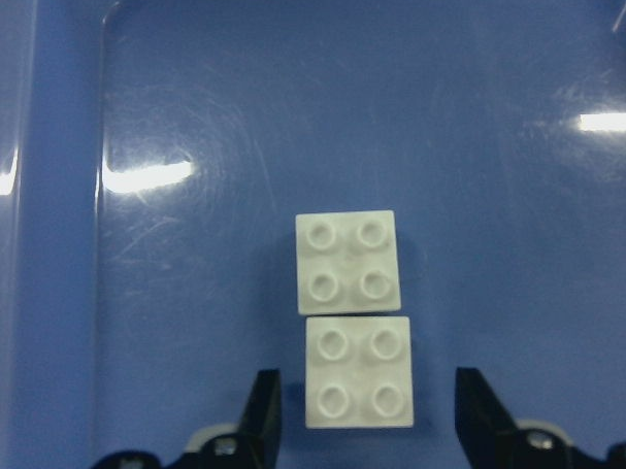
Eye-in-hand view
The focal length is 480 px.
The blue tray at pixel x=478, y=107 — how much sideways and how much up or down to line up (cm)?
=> 4.4 to the right and 10.0 up
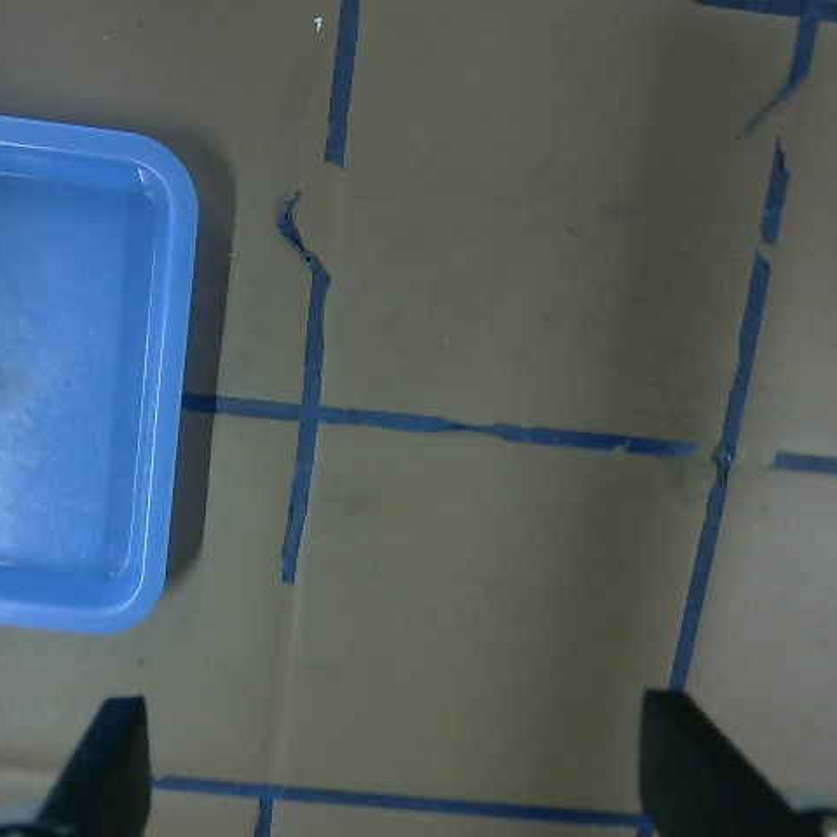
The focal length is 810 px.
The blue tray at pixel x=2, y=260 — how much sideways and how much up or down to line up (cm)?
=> 18.8 to the left and 11.7 up
